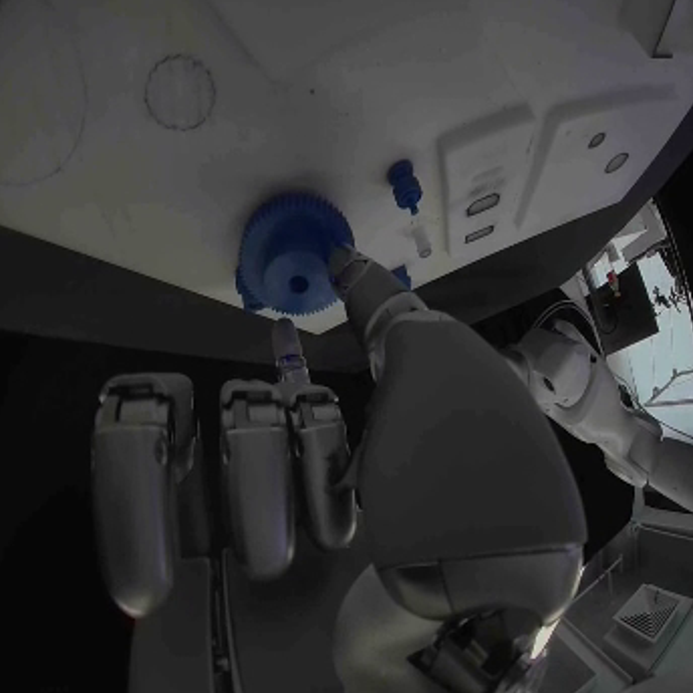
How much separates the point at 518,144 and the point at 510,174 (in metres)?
0.023

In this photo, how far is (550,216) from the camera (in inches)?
7.62

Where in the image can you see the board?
(287,33)

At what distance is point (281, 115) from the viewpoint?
83 mm

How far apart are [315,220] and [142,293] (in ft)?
0.372

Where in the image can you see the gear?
(293, 258)

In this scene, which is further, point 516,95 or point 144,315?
point 144,315

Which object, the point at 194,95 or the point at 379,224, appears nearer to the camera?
the point at 194,95

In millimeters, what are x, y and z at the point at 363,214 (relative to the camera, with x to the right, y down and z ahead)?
(9, -61, 149)

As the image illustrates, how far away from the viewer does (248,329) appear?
244mm

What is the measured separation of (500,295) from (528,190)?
307 millimetres

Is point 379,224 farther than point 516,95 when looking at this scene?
Yes

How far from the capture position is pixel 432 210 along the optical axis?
161 millimetres

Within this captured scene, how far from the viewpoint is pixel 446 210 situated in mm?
154

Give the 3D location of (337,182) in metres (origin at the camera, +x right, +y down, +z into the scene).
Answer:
(-0.005, -0.063, 0.121)

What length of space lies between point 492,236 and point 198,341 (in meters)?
0.270

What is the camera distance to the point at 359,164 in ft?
0.376

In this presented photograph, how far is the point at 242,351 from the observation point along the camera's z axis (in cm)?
29.0

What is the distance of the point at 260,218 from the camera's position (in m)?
0.114
